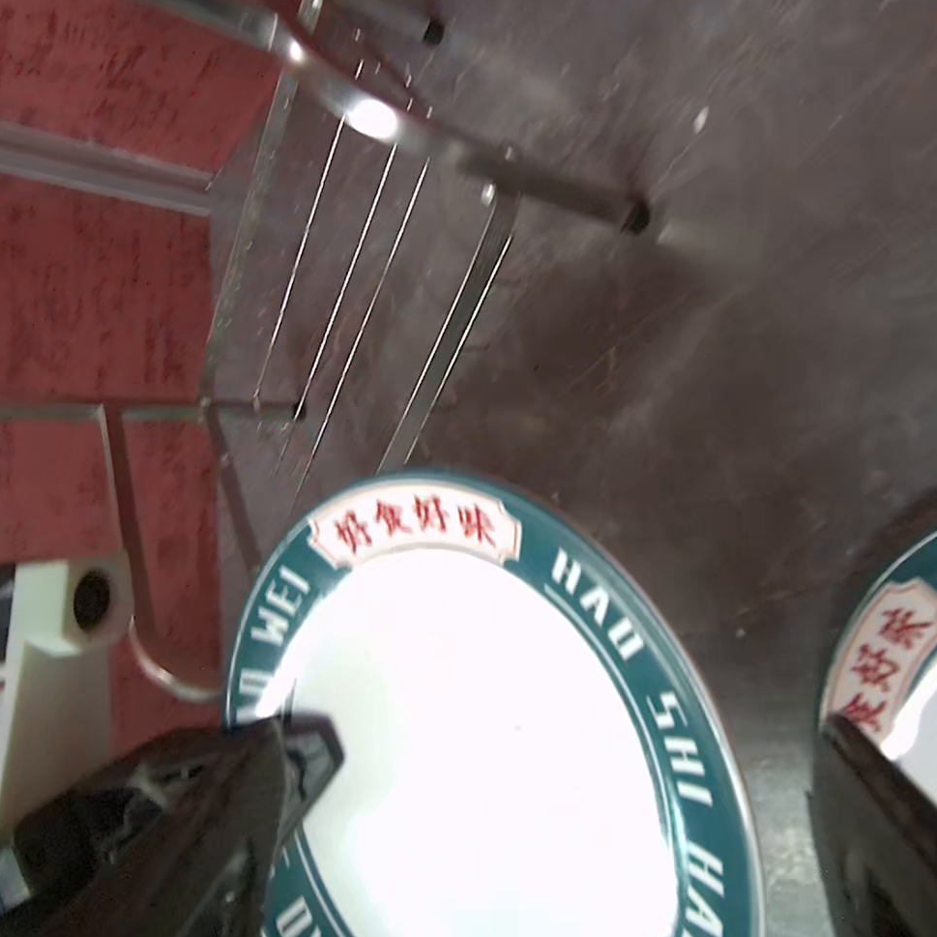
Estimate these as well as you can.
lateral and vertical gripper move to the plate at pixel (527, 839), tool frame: left 2mm; down 115mm
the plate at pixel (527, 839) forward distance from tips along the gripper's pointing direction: 58mm
